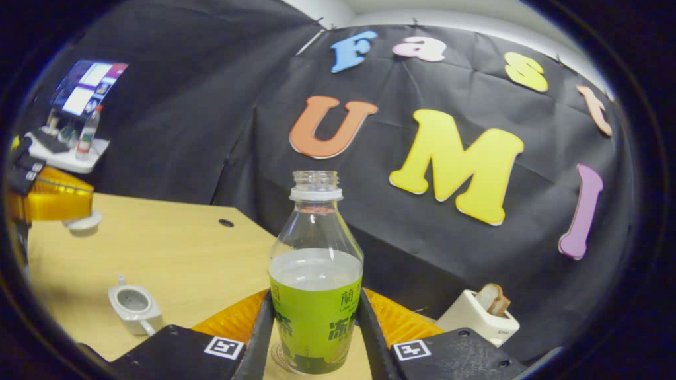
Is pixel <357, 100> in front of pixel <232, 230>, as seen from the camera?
no
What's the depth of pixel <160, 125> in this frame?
673 mm
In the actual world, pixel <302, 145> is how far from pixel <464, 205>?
648 mm
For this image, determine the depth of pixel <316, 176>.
117 mm
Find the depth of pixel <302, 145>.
847 mm
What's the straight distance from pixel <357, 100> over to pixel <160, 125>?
905 mm
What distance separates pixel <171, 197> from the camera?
820 mm
